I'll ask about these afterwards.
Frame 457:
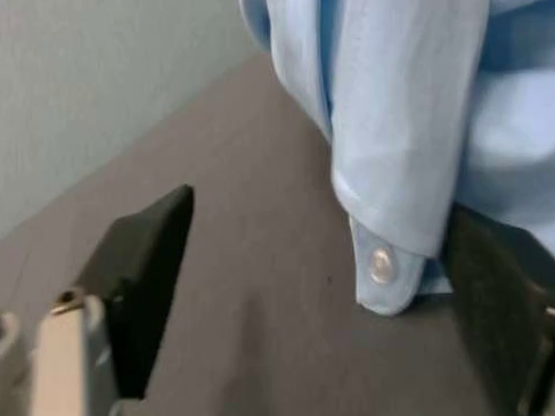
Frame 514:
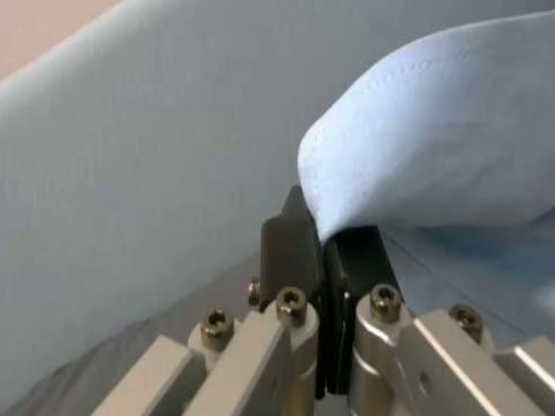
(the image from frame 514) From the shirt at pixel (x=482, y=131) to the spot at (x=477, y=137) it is 0.2 cm.
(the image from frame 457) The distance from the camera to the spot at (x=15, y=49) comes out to 44.3 cm.
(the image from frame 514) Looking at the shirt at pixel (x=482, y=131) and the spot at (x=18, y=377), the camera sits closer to the shirt at pixel (x=482, y=131).
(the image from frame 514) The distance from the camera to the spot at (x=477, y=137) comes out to 11.5 cm.
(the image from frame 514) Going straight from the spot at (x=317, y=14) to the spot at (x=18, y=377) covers 70.1 cm.
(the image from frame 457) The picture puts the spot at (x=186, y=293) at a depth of 19.1 cm.
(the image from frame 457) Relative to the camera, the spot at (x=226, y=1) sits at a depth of 50.4 cm.
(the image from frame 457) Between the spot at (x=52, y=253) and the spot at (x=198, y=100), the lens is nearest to the spot at (x=52, y=253).
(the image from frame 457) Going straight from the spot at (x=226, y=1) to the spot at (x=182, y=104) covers 12.1 cm.
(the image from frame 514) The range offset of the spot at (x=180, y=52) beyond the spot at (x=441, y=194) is 45.5 cm.
